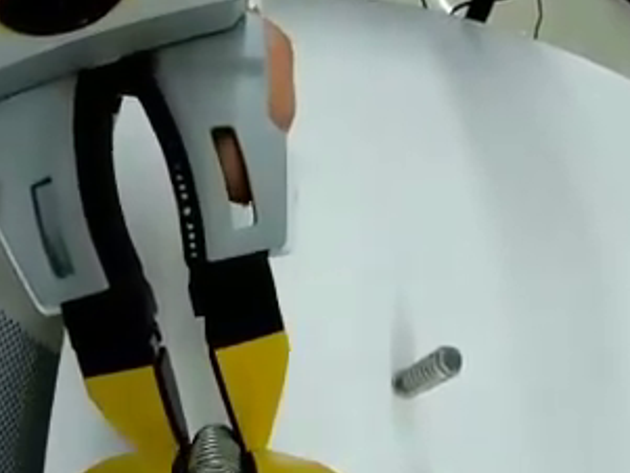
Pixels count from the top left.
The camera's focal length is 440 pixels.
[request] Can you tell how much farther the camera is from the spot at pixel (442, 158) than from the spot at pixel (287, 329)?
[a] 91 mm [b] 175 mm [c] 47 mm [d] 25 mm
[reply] [a]
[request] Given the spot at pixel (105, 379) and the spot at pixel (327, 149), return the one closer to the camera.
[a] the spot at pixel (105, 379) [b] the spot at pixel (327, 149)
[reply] [a]
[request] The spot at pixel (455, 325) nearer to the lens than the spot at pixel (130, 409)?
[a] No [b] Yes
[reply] [a]
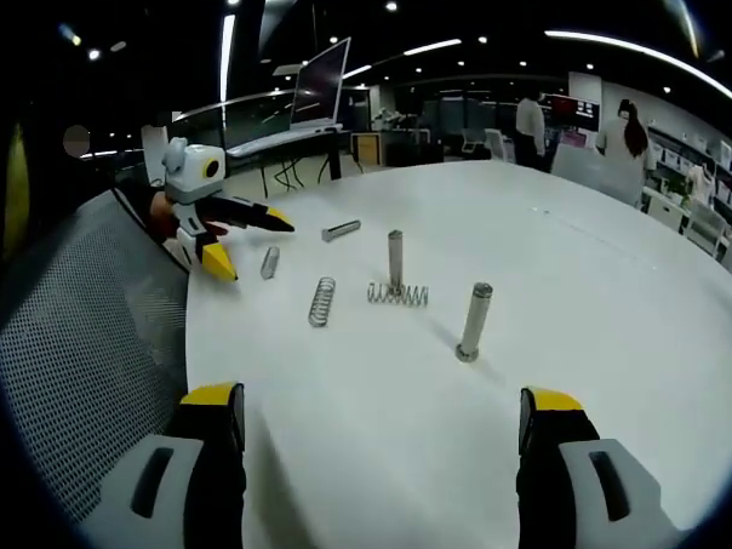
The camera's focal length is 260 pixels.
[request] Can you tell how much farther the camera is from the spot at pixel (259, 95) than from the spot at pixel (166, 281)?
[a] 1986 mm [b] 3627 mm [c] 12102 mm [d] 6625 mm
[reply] [b]
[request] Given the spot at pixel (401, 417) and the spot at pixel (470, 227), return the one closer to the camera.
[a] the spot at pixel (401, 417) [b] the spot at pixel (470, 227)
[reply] [a]
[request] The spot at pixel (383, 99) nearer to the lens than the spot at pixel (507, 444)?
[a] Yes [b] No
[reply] [b]
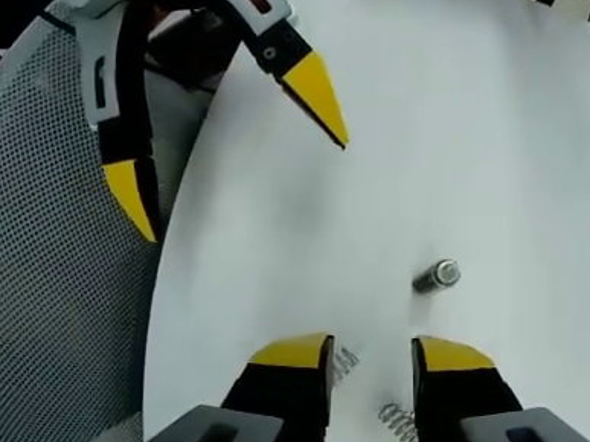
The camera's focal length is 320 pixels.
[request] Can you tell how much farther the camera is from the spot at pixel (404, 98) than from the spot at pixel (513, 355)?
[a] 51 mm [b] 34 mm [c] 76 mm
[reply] [c]
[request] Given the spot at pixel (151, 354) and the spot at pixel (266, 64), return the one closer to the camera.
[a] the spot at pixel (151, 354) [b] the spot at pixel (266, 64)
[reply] [b]
